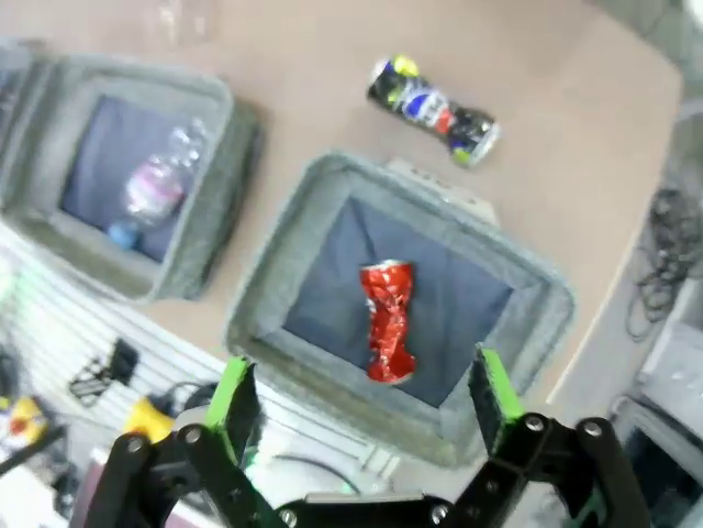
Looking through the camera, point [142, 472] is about 85 millimetres away.
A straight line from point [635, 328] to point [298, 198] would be 1352 millimetres long.
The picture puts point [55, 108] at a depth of 384 millimetres.
